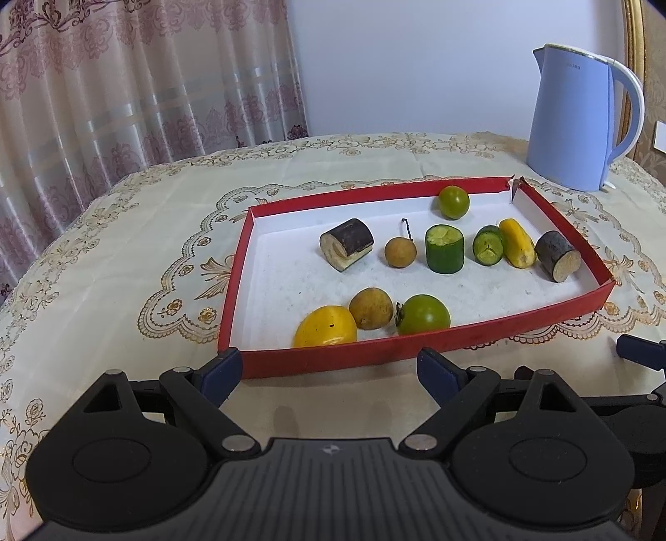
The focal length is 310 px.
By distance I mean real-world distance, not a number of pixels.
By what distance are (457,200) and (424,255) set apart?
3.12 inches

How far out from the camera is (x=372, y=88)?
1.074m

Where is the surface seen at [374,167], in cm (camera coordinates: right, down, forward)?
(6.6, -16.6, 45.1)

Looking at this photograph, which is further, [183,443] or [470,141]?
[470,141]

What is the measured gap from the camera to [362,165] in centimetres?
46.1

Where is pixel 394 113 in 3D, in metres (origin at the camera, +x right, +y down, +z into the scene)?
(0.257, -0.653, 1.111)

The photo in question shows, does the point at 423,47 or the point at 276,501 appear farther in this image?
the point at 423,47

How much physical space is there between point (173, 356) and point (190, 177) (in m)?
0.416

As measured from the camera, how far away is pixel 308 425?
174mm

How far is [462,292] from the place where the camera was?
0.241m

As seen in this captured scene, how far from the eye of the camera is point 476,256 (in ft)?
0.855

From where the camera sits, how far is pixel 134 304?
0.910ft

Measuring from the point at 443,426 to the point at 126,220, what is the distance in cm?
54.0

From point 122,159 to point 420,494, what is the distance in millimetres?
1005

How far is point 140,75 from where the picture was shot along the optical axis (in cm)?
66.4

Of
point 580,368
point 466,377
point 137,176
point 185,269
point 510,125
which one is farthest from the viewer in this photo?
point 510,125

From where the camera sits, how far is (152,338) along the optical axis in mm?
240

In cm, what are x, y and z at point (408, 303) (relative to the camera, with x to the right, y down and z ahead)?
(5.1, 1.7, 19.7)

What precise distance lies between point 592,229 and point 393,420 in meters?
0.344

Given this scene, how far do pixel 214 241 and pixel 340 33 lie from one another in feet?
3.658

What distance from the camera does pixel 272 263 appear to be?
29.5 cm

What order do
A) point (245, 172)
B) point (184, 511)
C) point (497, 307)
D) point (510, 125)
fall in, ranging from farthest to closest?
point (510, 125)
point (245, 172)
point (497, 307)
point (184, 511)

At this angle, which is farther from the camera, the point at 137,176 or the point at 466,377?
the point at 137,176
